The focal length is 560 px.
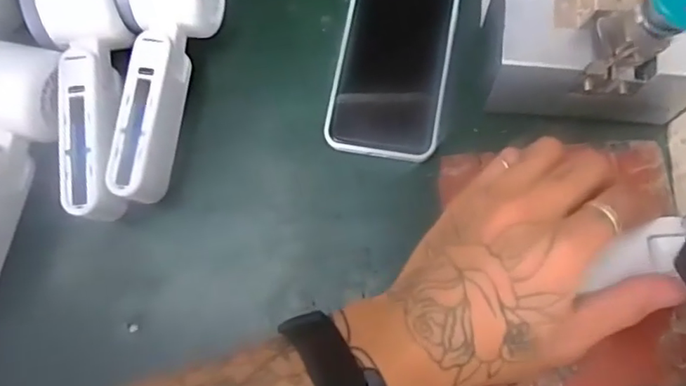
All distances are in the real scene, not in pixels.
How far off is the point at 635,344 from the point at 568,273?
89mm

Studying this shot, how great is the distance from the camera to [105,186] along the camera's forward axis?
0.35 metres

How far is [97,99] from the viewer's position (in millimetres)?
352

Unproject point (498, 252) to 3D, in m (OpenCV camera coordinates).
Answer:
(0.071, 0.027, 0.247)

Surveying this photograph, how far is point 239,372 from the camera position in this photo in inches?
9.80

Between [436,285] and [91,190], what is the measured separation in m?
0.21

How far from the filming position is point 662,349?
0.29m

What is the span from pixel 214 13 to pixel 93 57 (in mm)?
81

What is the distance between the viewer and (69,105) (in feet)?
1.15

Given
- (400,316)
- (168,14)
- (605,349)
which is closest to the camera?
(400,316)

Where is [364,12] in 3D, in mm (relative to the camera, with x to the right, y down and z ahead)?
(16, -126, 385)

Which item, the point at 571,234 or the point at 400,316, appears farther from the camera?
the point at 400,316

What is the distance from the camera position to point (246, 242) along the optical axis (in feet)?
1.21

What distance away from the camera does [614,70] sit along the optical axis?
0.949 feet

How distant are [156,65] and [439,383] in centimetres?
24.8

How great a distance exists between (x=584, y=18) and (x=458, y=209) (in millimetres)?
123

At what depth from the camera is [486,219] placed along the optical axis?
0.851 ft

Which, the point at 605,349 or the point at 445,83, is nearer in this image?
the point at 605,349

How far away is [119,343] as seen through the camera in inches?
14.34

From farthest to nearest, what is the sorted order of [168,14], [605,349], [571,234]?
[168,14] > [605,349] > [571,234]

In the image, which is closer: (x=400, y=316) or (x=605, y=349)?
(x=400, y=316)

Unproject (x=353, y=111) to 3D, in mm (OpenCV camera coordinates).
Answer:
(8, -55, 371)
